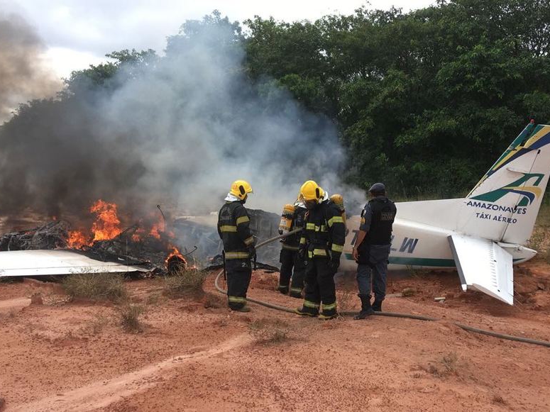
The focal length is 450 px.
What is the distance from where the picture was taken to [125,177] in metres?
13.7

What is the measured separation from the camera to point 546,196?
15386mm

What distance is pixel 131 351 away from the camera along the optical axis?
4.64 meters

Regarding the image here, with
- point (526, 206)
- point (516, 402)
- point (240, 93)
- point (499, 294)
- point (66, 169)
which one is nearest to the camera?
point (516, 402)

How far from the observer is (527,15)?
1713cm

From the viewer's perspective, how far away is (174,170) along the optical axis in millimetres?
13415

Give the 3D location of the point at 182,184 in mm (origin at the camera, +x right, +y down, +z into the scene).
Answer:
(-2697, -623, 13250)

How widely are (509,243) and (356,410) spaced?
17.4 feet

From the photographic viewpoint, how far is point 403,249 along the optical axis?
8.07 m

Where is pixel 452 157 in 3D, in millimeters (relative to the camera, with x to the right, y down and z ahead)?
(6892, -1903, 17540)

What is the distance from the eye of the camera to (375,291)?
20.3 ft

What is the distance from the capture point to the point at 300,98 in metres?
17.2

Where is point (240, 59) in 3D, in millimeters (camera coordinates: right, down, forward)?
(-1345, -5808, 17898)

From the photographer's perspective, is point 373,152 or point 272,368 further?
point 373,152

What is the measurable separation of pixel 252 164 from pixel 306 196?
7461mm

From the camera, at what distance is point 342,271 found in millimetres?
8868

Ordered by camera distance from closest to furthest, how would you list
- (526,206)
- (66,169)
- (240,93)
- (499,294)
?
(499,294) → (526,206) → (66,169) → (240,93)

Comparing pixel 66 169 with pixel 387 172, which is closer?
pixel 66 169

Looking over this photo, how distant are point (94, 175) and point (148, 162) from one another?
1.76m

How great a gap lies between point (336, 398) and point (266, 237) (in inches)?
236

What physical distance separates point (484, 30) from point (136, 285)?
1576 cm

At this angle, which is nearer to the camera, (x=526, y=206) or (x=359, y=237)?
(x=359, y=237)

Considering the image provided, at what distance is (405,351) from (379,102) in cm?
1363
